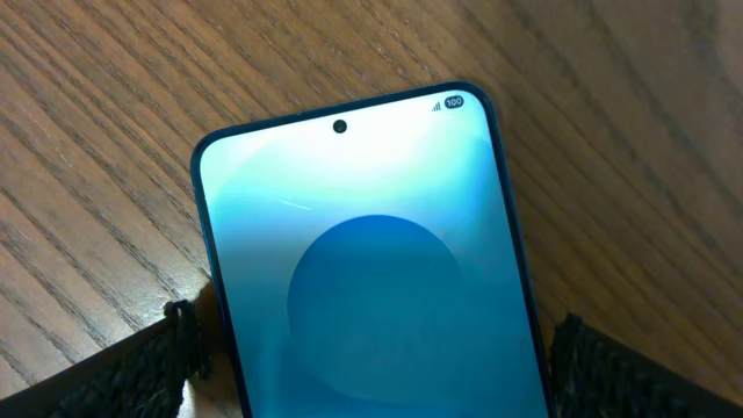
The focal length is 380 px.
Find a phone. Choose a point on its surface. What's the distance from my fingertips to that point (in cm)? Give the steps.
Where the fingertips would meet: at (370, 343), depth ~ 9.5 cm
Phone: at (354, 199), depth ~ 9.3 cm
Ahead = object depth - fingertip depth = 9.3 - 9.5 = -0.2 cm
Right of the fingertips ~ -0.4 cm
Down from the fingertips ~ -3.6 cm
Total distance = sqrt(ahead**2 + right**2 + down**2) = sqrt((-0.2)**2 + (-0.4)**2 + (-3.6)**2) = 3.6 cm
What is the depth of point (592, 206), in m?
0.100
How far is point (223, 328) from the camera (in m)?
0.093
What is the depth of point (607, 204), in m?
0.101
